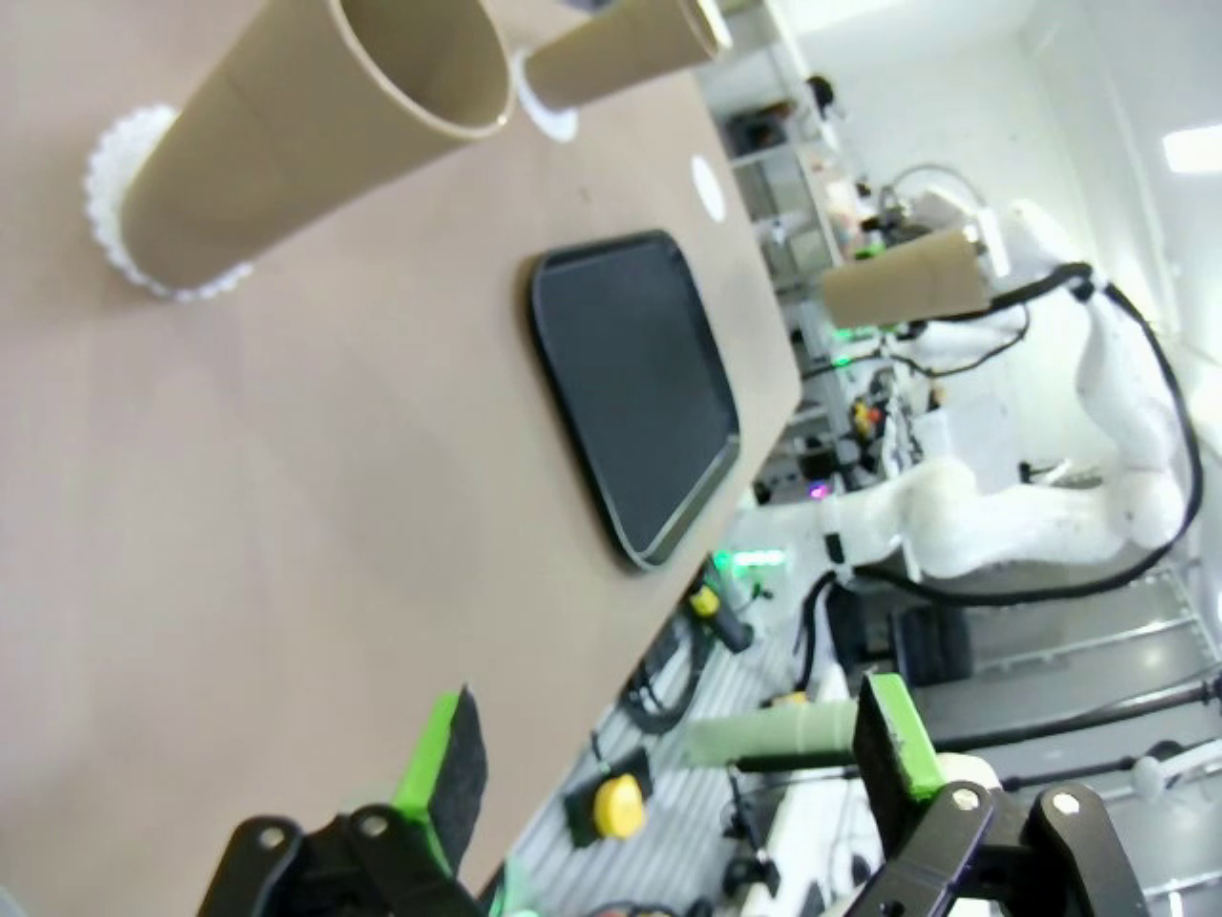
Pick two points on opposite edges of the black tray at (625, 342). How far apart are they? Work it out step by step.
Real size ≈ 26.2 cm
Edges: (592, 244), (689, 524)
Apparent size = √((689 − 592)² + (524 − 244)²) = 296 px
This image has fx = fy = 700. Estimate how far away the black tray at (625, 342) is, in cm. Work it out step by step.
Depth = focal length × real size / apparent size = 700 × 26.2 / 296 = 62.0 cm
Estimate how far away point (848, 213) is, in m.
2.14
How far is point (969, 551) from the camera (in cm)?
88.2
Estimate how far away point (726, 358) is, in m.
0.84
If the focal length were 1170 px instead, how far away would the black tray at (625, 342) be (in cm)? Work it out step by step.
Depth = focal length × real size / apparent size = 1170 × 26.2 / 296 = 103.6 cm
